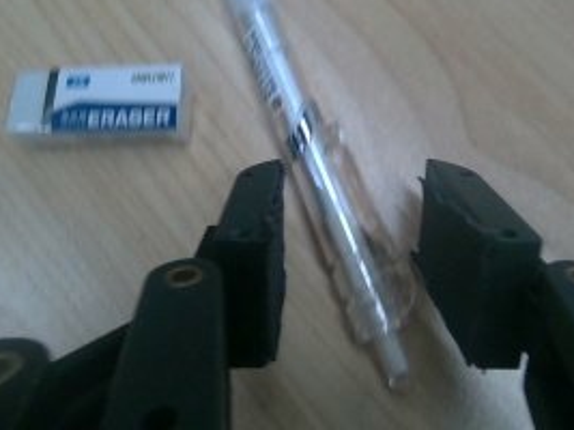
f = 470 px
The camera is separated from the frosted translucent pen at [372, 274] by 109 millimeters.
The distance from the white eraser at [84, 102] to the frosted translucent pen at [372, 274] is 81 millimeters.
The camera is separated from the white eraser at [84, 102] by 114 millimeters.
